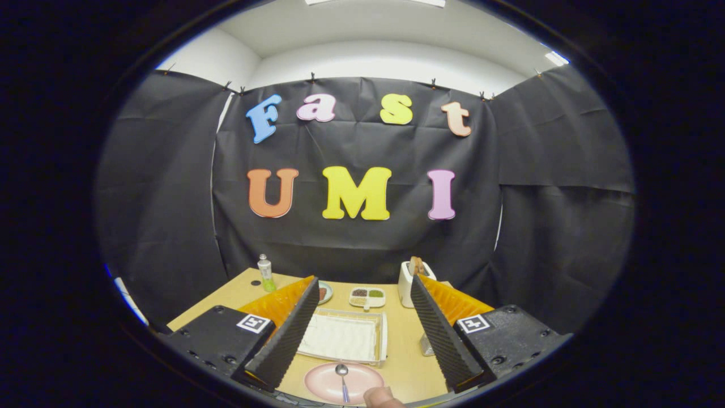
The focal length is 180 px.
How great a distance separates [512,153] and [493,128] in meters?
0.26

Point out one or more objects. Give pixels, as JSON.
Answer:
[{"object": "light wooden tabletop", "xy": [404, 351]}, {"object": "small metal spoon", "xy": [342, 381]}]

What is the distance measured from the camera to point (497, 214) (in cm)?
91.7

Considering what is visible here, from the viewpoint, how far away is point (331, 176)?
0.90 metres

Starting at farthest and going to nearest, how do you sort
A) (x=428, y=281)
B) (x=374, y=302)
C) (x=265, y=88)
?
(x=265, y=88), (x=374, y=302), (x=428, y=281)

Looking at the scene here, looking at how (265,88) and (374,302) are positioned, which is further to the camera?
(265,88)

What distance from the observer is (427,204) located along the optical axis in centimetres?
92.5

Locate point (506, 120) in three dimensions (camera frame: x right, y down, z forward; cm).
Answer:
(87.0, -63.7, 74.8)

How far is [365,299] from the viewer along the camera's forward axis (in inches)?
27.20

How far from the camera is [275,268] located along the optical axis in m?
0.92

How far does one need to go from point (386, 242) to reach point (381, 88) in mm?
1041

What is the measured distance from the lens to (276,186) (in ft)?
2.92

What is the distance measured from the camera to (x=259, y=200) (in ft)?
2.89

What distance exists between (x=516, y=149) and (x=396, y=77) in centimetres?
90.2

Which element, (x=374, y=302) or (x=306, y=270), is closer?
(x=374, y=302)

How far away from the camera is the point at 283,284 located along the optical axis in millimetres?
765

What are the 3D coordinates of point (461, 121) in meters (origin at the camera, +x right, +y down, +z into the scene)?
(0.574, -0.614, 0.887)

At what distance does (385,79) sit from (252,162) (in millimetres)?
998
